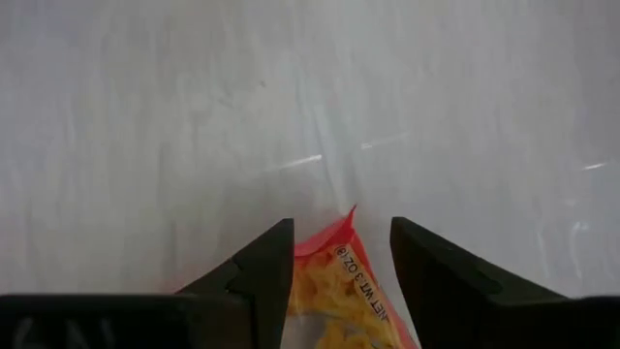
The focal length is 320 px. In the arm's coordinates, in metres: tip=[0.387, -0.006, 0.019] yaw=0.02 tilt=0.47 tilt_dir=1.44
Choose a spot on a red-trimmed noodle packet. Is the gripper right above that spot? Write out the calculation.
Red-trimmed noodle packet: pixel (339, 291)
Spot straight below the gripper: (339, 227)
Offset right in the picture ≈ -0.001 m
Offset up in the picture ≈ -0.021 m
Picture right, in the arm's axes = (cos(yaw), sin(yaw)) = (cos(0.02), sin(0.02)) = (1.000, 0.020)
Picture up, in the arm's axes = (-sin(yaw), cos(yaw)) = (-0.020, 1.000)
Move = offset right × picture right + offset up × picture up = -0.001 × (1.000, 0.020) + (-0.021) × (-0.020, 1.000) = (-0.001, -0.021) m
Target = tip + move = (0.387, -0.006) + (-0.001, -0.021) = (0.386, -0.027) m
Distance to move = √((-0.001)² + (-0.021)²) = 0.021 m
Lined up (within 0.02 m)? 0.021 ≥ 0.02, so no
